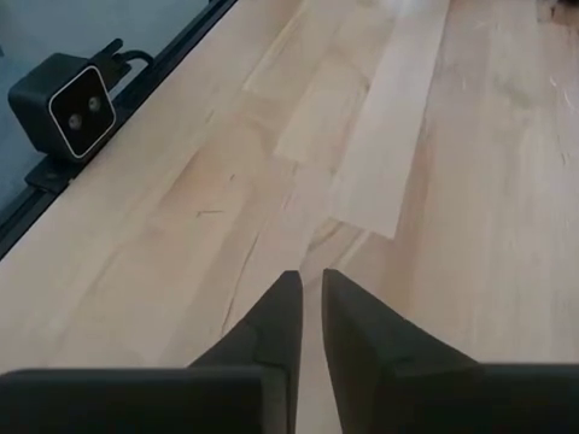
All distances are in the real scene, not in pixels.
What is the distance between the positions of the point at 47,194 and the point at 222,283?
0.117 metres

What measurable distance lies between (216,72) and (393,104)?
140 millimetres

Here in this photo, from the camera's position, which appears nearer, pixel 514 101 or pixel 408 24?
pixel 514 101

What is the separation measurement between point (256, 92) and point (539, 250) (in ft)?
0.715

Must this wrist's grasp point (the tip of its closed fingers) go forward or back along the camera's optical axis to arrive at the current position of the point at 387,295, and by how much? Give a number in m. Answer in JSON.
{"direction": "forward", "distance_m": 0.103}

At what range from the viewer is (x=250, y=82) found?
304 millimetres

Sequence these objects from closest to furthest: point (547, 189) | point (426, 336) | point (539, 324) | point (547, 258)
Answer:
1. point (426, 336)
2. point (539, 324)
3. point (547, 258)
4. point (547, 189)

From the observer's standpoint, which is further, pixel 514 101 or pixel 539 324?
pixel 514 101

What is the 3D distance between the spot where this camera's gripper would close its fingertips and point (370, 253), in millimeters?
123

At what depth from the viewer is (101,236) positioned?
0.212m

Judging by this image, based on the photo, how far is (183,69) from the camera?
0.999 ft

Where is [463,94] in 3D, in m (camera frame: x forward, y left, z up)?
(0.326, -0.142, 0.100)

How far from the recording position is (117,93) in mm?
276

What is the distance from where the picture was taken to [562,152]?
0.978 ft

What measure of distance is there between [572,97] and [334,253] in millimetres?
275

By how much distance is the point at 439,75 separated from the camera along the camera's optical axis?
0.338 m

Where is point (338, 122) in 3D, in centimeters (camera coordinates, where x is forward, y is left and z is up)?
(28.9, -3.5, 6.9)

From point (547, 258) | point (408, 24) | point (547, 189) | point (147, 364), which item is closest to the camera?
point (147, 364)

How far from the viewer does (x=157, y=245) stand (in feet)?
0.699

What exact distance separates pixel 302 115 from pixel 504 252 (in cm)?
16.1

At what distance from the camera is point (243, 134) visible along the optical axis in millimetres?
270

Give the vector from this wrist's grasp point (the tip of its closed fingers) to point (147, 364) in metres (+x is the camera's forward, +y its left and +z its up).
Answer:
(0.068, 0.072, -0.048)

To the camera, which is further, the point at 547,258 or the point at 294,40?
the point at 294,40

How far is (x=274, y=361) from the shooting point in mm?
59

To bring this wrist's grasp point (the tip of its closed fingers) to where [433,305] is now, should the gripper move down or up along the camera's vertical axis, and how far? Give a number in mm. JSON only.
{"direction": "down", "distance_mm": 28}

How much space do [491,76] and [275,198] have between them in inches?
9.36

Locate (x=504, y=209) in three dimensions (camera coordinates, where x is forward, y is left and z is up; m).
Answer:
(0.258, -0.139, 0.005)
